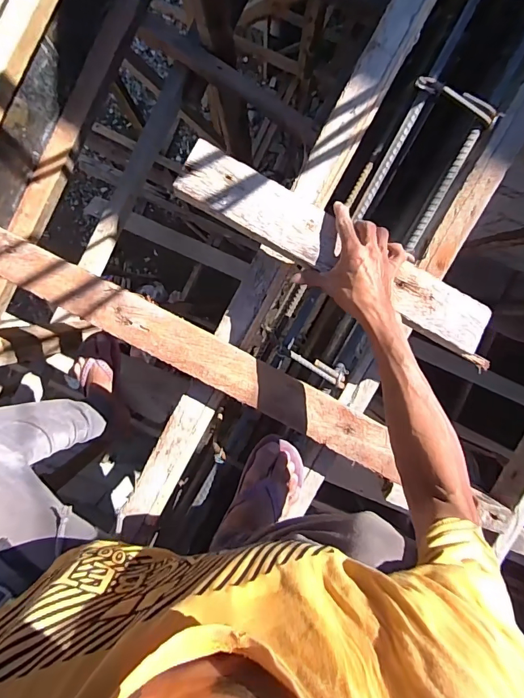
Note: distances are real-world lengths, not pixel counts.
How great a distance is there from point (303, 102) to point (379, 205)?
1.909 metres

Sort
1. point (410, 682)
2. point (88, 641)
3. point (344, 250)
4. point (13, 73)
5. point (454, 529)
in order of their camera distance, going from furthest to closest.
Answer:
point (13, 73) > point (344, 250) > point (454, 529) > point (88, 641) > point (410, 682)

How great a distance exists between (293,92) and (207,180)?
233.1 centimetres

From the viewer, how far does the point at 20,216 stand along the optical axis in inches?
34.01

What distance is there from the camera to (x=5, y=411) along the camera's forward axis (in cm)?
70.1

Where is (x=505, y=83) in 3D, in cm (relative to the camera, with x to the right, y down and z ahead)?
(39.5, -43.2, 63.1)

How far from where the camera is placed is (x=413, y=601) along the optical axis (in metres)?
0.240

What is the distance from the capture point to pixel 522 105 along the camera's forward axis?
0.627 m

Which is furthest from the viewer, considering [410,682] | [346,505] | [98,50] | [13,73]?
[346,505]

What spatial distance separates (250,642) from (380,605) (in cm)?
8.2

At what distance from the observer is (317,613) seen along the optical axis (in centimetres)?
25.1

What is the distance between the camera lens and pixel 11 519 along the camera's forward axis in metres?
0.500

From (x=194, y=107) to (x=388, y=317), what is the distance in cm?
89.8

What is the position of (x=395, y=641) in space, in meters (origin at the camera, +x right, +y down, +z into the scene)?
(0.075, 0.164, 0.233)

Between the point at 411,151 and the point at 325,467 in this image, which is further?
the point at 411,151

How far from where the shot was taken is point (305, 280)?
552 mm

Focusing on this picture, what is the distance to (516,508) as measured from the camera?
74.7cm

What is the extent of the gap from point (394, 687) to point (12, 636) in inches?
8.88

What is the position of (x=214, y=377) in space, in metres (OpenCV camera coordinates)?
(-0.073, 0.042, 0.612)

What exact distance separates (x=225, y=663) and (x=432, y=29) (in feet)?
3.064

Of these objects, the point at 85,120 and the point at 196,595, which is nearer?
the point at 196,595

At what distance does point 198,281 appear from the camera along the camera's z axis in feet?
8.072

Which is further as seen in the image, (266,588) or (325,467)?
(325,467)
